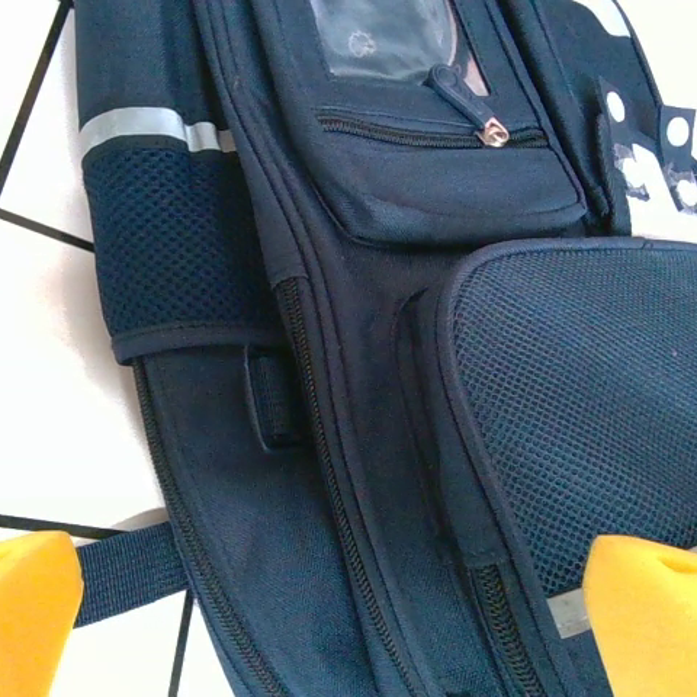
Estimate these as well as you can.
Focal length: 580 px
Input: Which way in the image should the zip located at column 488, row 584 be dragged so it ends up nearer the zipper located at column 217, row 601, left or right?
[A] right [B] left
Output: [B]
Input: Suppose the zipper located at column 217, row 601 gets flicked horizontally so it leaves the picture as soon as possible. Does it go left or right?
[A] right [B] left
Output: [B]
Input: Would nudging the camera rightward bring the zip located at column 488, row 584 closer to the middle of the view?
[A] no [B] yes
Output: [B]
